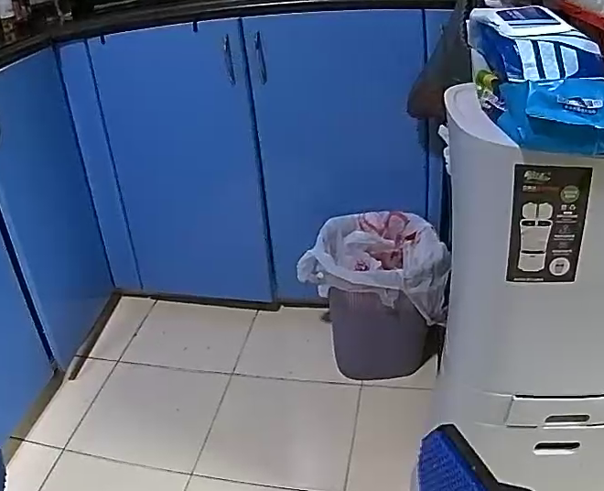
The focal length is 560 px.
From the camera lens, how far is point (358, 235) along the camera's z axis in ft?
3.86

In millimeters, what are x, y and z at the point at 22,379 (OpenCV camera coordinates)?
(-606, 293, 1099)

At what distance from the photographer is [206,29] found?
3.685 feet

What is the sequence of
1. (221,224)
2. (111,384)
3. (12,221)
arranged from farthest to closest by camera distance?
(221,224)
(111,384)
(12,221)

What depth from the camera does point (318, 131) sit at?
121.1 cm

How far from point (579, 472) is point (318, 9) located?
952 millimetres

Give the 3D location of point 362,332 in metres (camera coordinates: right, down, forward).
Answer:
(0.130, 0.181, 1.172)

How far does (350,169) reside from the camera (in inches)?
49.12

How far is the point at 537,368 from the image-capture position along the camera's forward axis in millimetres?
634

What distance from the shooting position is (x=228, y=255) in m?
1.42

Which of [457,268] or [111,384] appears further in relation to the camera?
[111,384]

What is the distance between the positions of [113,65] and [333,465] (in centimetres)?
98.6

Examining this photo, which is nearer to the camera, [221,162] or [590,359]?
[590,359]

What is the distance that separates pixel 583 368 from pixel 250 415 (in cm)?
73.9

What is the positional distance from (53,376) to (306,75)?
0.90 meters

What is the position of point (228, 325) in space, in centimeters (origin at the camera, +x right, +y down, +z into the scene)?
(-19.0, 20.8, 144.3)

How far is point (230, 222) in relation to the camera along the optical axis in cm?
136.4

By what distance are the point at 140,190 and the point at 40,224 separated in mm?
282

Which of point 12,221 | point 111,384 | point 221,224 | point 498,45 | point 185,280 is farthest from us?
point 185,280

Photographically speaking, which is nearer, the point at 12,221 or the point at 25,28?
the point at 12,221

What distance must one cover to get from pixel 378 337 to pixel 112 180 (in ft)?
2.48

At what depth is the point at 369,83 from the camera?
1144 millimetres

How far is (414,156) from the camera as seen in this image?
1.21 m
